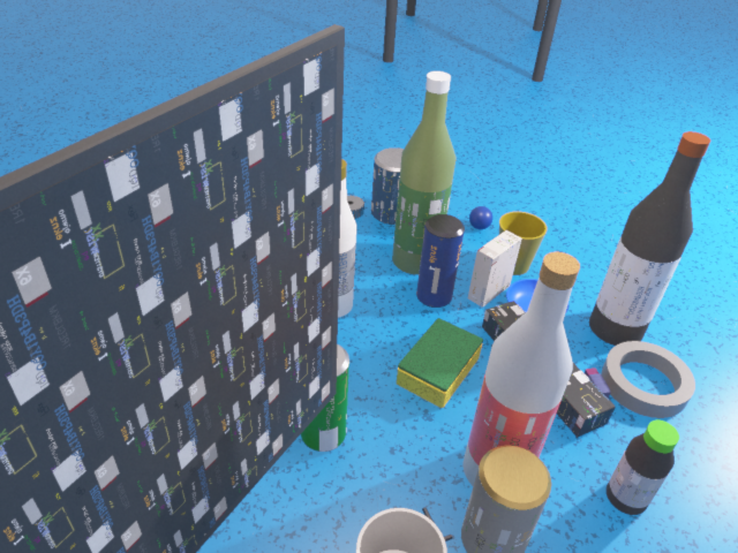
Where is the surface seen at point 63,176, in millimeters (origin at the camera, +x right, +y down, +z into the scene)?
(-128, -42, 265)

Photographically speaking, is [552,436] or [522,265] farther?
[522,265]

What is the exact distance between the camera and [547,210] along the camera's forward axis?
1129 mm

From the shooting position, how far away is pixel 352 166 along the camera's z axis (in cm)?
121.2

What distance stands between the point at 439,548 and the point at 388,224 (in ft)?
1.970

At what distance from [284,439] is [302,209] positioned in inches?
9.11

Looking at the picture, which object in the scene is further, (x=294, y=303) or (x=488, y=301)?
(x=488, y=301)

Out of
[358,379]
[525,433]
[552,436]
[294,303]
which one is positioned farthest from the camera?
[358,379]

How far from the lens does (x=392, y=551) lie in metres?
0.633

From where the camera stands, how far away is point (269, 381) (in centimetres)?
49.6

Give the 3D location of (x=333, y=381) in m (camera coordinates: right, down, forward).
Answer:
(-0.034, 0.103, 0.614)

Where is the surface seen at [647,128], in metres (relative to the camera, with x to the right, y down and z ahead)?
(0.618, -0.329, 1.400)

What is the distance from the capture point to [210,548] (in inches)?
24.81

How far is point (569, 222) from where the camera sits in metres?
1.102

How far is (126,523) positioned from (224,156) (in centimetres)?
24.2

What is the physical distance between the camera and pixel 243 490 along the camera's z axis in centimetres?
53.2

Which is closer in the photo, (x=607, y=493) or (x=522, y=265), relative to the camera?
(x=607, y=493)

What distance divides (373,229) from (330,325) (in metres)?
0.519

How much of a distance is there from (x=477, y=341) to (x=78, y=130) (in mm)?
931

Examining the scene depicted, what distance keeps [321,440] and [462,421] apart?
7.02 inches

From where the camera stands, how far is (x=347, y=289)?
86.9 cm

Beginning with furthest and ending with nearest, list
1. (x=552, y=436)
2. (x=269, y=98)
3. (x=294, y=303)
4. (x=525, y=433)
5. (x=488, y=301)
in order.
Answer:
(x=488, y=301), (x=552, y=436), (x=525, y=433), (x=294, y=303), (x=269, y=98)

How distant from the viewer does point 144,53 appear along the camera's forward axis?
1.584 meters
